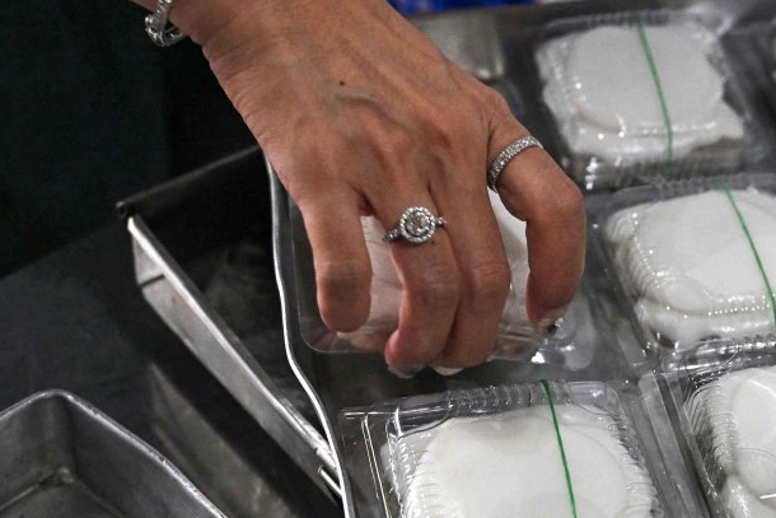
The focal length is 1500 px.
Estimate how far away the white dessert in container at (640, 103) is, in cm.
117.1
